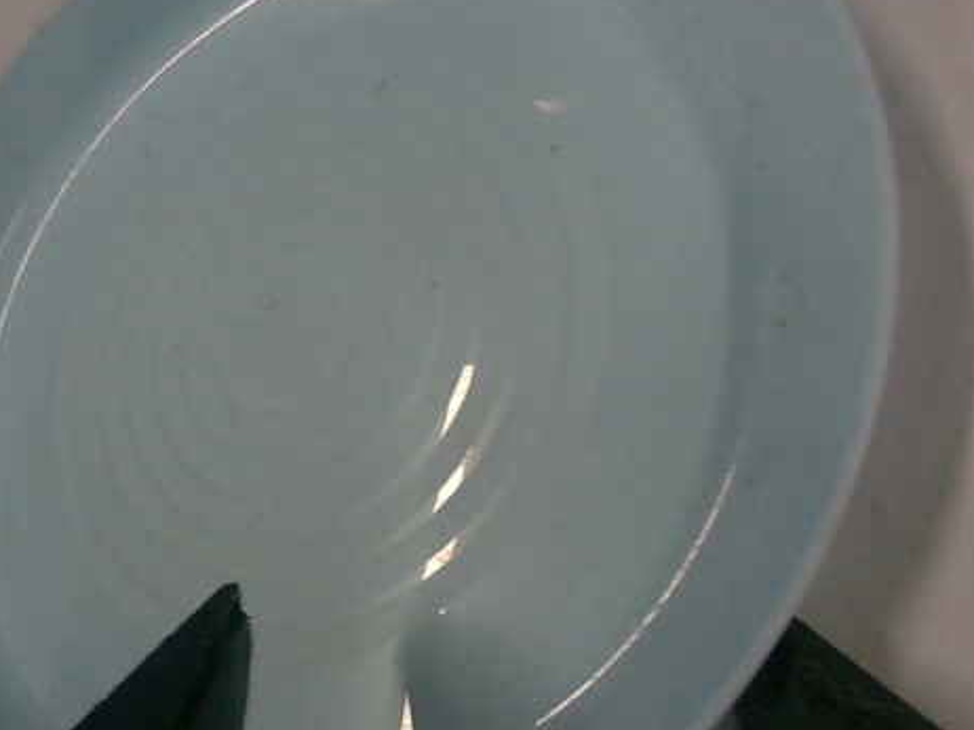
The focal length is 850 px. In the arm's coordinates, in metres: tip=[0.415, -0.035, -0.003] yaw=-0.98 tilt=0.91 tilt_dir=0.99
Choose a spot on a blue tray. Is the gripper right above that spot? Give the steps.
Blue tray: at (376, 370)
Going straight down, the gripper lands at: (525, 631)
Offset right in the image ≈ -0.023 m
Offset up in the image ≈ 0.041 m
Image right, in the arm's axes = (cos(yaw), sin(yaw)) = (cos(-0.98), sin(-0.98)) = (0.557, -0.830)
Image up, in the arm's axes = (-sin(yaw), cos(yaw)) = (0.830, 0.557)
Move = offset right · image right + offset up · image up = -0.023 · (0.557, -0.830) + 0.041 · (0.830, 0.557) = (0.021, 0.042) m
Target = tip + move = (0.415, -0.035) + (0.021, 0.042) = (0.436, 0.007) m
Length of the move = √(0.021² + 0.042²) = 0.047 m
Lined up (within 0.02 m)? 0.047 ≥ 0.02, so no
